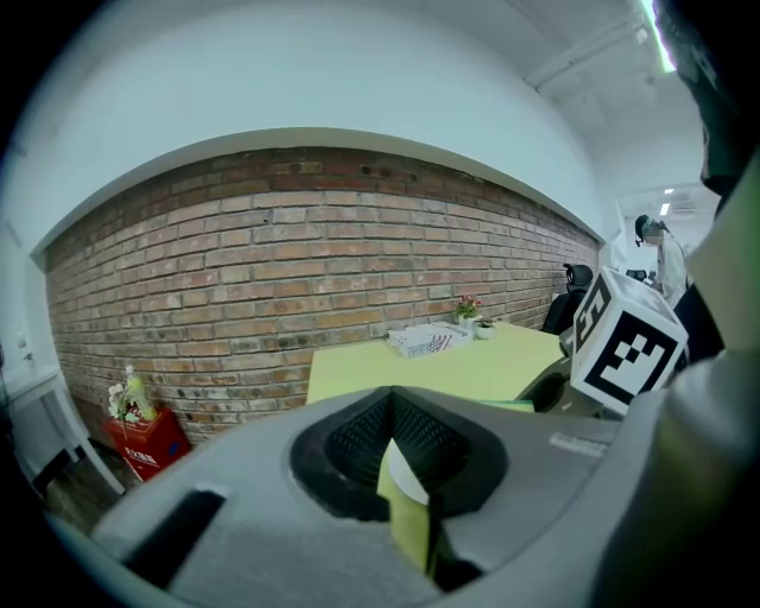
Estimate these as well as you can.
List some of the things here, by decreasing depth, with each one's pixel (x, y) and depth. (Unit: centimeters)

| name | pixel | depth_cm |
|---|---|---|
| small potted plant | [466, 312] | 61.8 |
| small potted plant | [485, 329] | 55.7 |
| white patterned box | [420, 340] | 52.4 |

